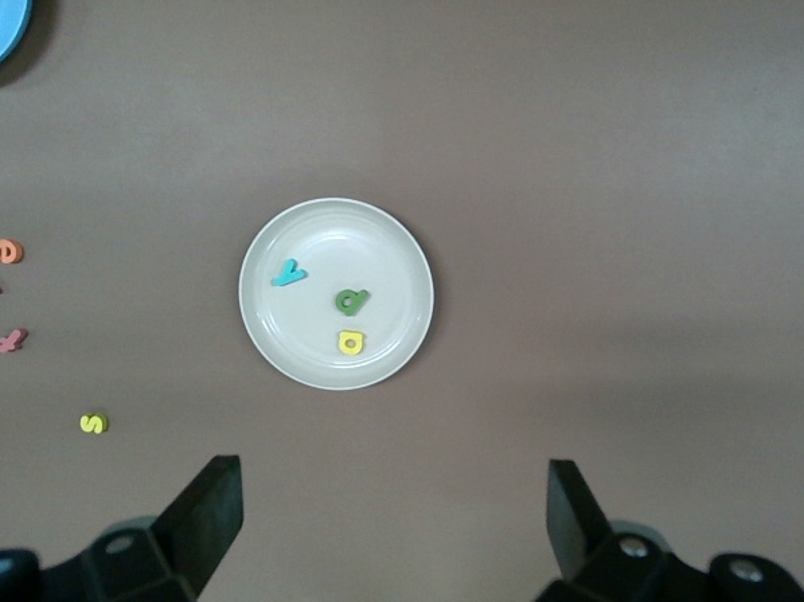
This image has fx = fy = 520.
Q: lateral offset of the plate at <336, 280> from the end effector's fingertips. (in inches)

3.4 in left

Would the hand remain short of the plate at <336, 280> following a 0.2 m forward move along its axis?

yes

